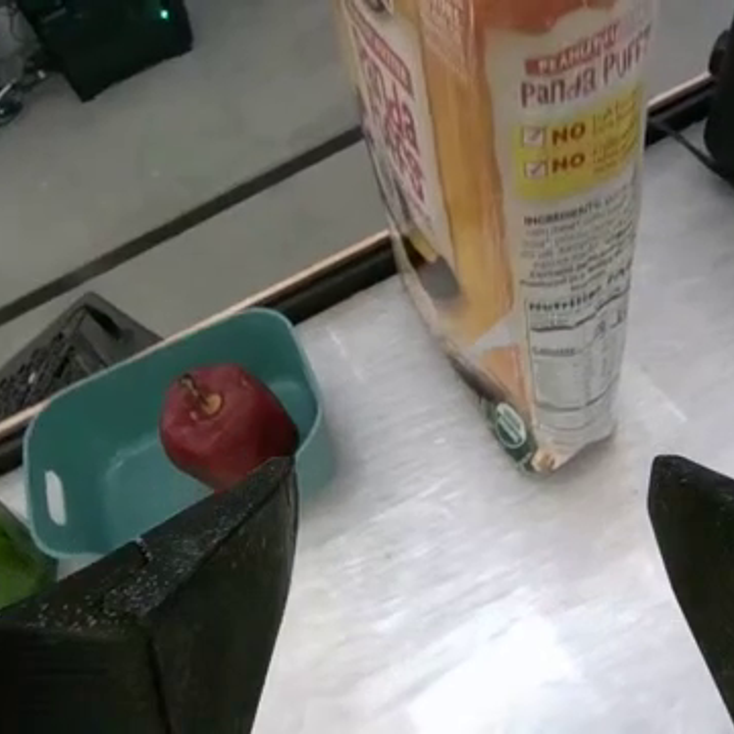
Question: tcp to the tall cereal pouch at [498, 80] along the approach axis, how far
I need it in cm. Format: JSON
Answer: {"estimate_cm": 7.5}

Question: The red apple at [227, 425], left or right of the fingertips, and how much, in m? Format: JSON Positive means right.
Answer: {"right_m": -0.100}

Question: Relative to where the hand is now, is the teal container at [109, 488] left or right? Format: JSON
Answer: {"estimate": "left"}

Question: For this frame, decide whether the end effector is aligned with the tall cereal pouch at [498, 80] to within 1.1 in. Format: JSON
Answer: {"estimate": false}

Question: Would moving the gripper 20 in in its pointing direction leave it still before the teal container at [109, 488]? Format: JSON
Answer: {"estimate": false}

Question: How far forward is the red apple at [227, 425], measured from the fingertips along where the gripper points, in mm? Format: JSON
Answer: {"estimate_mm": 188}

